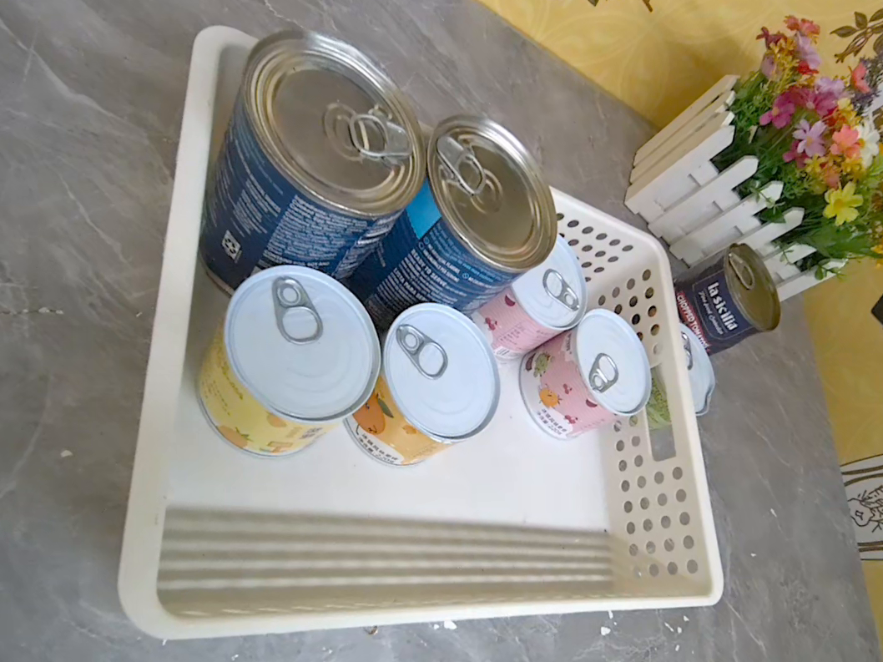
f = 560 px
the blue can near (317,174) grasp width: 0.081 metres
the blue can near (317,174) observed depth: 0.239 metres
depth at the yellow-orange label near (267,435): 0.273 metres
